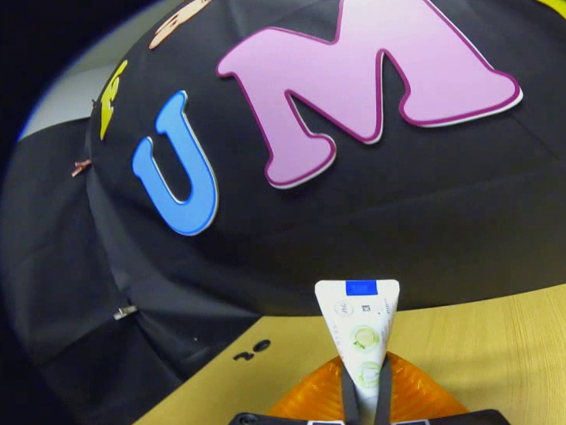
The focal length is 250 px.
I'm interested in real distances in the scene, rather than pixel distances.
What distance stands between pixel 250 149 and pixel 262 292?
399mm

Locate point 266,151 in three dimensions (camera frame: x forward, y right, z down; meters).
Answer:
(0.381, -0.031, -0.108)

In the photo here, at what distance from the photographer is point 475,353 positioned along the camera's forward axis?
0.201 m

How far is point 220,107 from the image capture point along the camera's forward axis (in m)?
0.397

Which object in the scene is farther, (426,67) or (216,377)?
(216,377)

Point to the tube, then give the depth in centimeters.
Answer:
(362, 321), 10.1 centimeters

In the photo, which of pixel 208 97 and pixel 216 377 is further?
pixel 216 377

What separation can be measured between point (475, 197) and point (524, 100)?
16.1cm

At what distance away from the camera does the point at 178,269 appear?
0.756m

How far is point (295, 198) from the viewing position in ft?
1.293

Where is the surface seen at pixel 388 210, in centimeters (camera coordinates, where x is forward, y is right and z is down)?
(31.7, 14.2, -0.5)

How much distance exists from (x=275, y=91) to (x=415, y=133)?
20.8cm

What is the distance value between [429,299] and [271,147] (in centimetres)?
39.0

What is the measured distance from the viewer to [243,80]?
35.1 centimetres

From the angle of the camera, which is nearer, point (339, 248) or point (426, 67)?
point (426, 67)

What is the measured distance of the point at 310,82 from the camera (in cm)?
29.8

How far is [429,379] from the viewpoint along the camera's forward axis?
74 mm

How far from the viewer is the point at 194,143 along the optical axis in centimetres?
45.7
